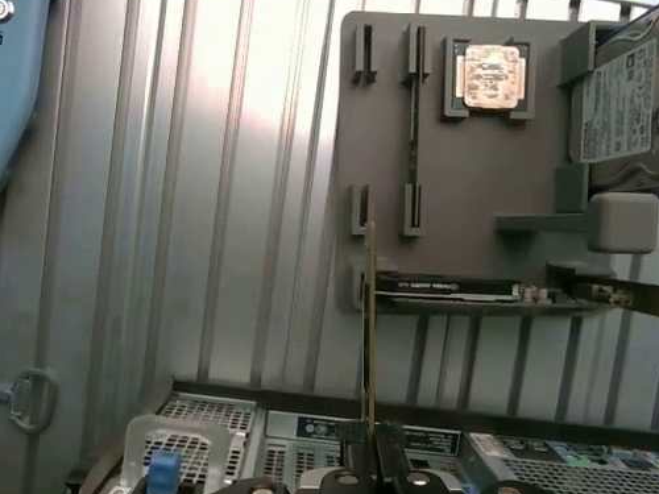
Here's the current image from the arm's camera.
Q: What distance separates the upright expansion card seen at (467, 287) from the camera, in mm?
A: approximately 311 mm
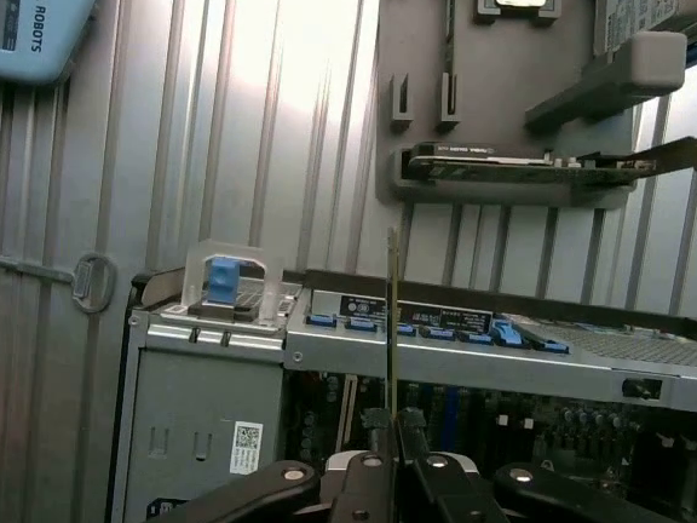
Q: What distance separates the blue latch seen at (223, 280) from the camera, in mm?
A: approximately 221 mm
